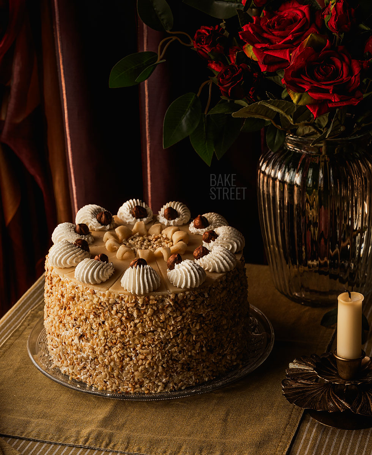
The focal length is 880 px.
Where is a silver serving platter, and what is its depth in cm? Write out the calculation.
Location: (251, 363)
Edge pixels: (38, 369), (269, 352)
Size in pixels = √((269 − 38)² + (369 − 352)²) = 232 px
Real size ≈ 24.5 cm
Distance from the camera = focal length × real size / size in pixels = 880 × 24.5 / 232 = 92.9 cm
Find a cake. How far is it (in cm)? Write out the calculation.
Location: (146, 297)
Edge pixels: (44, 295), (246, 299)
Size in pixels = √((246 − 44)² + (299 − 295)²) = 202 px
Real size ≈ 20.4 cm
Distance from the camera = focal length × real size / size in pixels = 880 × 20.4 / 202 = 88.9 cm
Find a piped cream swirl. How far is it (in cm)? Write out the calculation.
Location: (68, 234)
Edge pixels: (52, 231), (93, 237)
Size in pixels = √((93 − 52)² + (237 − 231)²) = 41 px
Real size ≈ 4.5 cm
Distance from the camera = focal length × real size / size in pixels = 880 × 4.5 / 41 = 96.6 cm
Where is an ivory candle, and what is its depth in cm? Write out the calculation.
Location: (349, 325)
Edge pixels: (349, 358), (350, 292)
Size in pixels = √((350 − 349)² + (358 − 292)²) = 66 px
Real size ≈ 6.1 cm
Distance from the camera = focal length × real size / size in pixels = 880 × 6.1 / 66 = 81.3 cm
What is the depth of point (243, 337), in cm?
93.4
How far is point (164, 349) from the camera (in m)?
0.872
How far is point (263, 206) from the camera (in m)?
1.034
